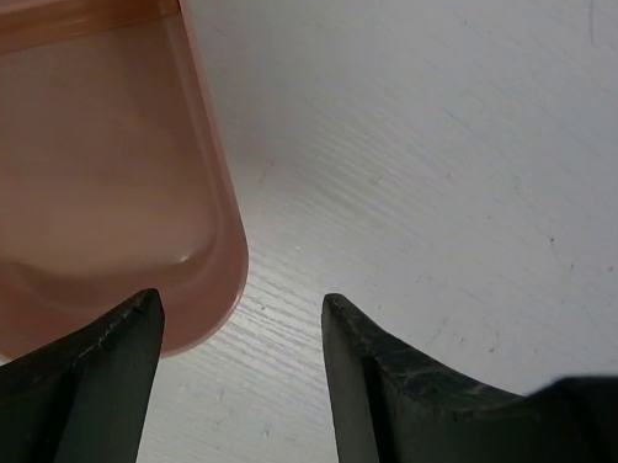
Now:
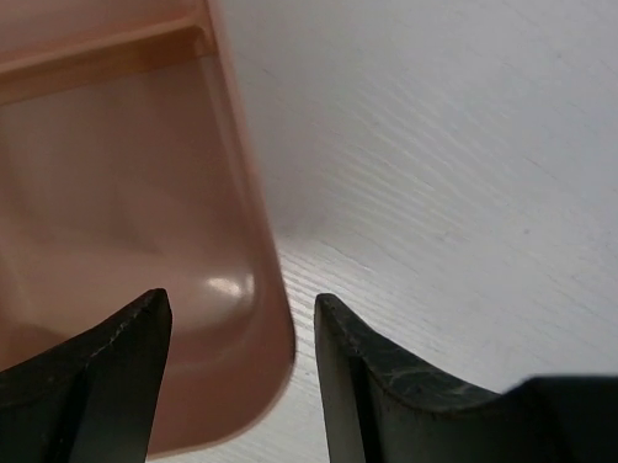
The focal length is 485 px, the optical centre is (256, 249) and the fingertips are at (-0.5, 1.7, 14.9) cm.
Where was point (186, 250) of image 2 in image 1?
[152, 193]
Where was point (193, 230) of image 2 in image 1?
[159, 176]
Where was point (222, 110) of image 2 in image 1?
[183, 66]
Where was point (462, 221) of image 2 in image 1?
[392, 166]
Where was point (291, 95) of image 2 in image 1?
[242, 52]
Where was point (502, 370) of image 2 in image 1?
[436, 303]
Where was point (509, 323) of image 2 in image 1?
[438, 259]
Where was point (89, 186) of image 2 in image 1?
[65, 134]
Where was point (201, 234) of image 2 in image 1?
[165, 179]
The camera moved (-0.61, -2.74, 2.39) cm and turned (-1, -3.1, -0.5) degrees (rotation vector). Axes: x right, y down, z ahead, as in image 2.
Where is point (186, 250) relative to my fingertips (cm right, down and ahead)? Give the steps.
Match in image 1: (152, 193)
Lens distortion: small
With the camera's turn undone = (152, 193) rotated by (1, 3.1, 0.5) degrees = (179, 184)
Parallax in y = 184 - 250 = -66 px
Pixels from centre = 184 - 249 = -65 px
Depth = (focal length · move down - pixels from centre · move ahead) / parallax = (485 · (-2.74) - (-65) · 2.39) / (-66) = (-1328.9 - (-155.35)) / (-66) = -1173.55 / (-66) = 17.8 cm
Right of the camera = (x - centre x) · depth / focal length = (186 - 256) · 17.8 / 485 = -2.6 cm
Down from the camera = (y - centre y) · depth / focal length = (250 - 249) · 17.8 / 485 = 0.0 cm
From the fingertips = (right, down, depth) - fingertips = (-2.6, 0.0, 17.8) - (-0.5, 1.7, 14.9) = (-2.1, -1.7, 2.9) cm
Between the fingers? no
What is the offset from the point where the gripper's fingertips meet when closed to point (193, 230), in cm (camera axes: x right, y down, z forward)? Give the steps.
Match in image 1: (159, 176)
Lens distortion: small
With the camera's turn undone = (159, 176) rotated by (1, 3.1, 0.5) degrees = (186, 167)
Parallax in y = 167 - 230 = -63 px
Pixels from centre = 167 - 249 = -82 px
Depth = (focal length · move down - pixels from centre · move ahead) / parallax = (485 · (-2.74) - (-82) · 2.39) / (-63) = (-1328.9 - (-195.98)) / (-63) = -1132.92 / (-63) = 18.0 cm
Right of the camera = (x - centre x) · depth / focal length = (193 - 256) · 18.0 / 485 = -2.3 cm
Down from the camera = (y - centre y) · depth / focal length = (230 - 249) · 18.0 / 485 = -0.7 cm
From the fingertips = (right, down, depth) - fingertips = (-2.3, -0.7, 18.0) - (-0.5, 1.7, 14.9) = (-1.8, -2.4, 3.1) cm
Between the fingers? no
